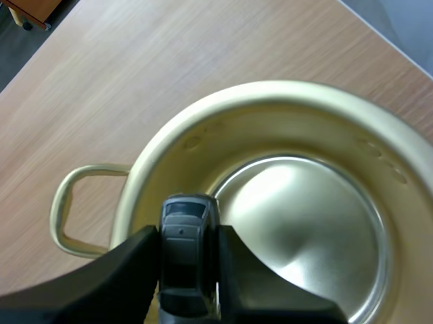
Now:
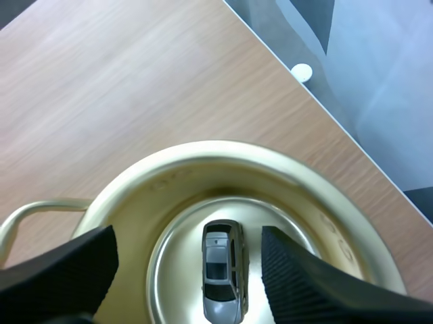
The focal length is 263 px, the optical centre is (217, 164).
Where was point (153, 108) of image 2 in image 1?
[200, 63]
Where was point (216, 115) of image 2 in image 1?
[263, 62]
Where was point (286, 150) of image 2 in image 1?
[341, 89]
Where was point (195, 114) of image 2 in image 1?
[243, 64]
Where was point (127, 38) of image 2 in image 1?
[175, 0]
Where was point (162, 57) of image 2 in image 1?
[208, 12]
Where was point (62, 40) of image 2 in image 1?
[117, 12]
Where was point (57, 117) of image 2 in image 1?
[113, 83]
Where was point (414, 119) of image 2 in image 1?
out of view
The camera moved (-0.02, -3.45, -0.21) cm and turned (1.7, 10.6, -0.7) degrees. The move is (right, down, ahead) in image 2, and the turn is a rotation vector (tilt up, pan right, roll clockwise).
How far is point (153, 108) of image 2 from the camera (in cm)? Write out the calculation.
In image 1: (200, 63)
Lens distortion: small
Without the rotation = (200, 63) rotated by (-1.7, -10.6, 0.7) degrees = (152, 69)
Disparity in y = 69 − 108 = -39 px
Pixels from centre = 69 − 164 = -95 px
Depth = (focal length × move down − pixels from centre × move ahead) ÷ disparity = (263 × (-3.45) − (-95) × (-0.21)) ÷ (-39) = (-907.35 − 19.95) ÷ (-39) = -927.3 ÷ (-39) = 23.8 cm
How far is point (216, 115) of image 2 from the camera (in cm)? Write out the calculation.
In image 1: (263, 62)
Lens distortion: small
Without the rotation = (263, 62) rotated by (-1.7, -10.6, 0.7) degrees = (215, 73)
Disparity in y = 73 − 115 = -42 px
Pixels from centre = 73 − 164 = -91 px
Depth = (focal length × move down − pixels from centre × move ahead) ÷ disparity = (263 × (-3.45) − (-91) × (-0.21)) ÷ (-42) = (-907.35 − 19.11) ÷ (-42) = -926.46 ÷ (-42) = 22.1 cm
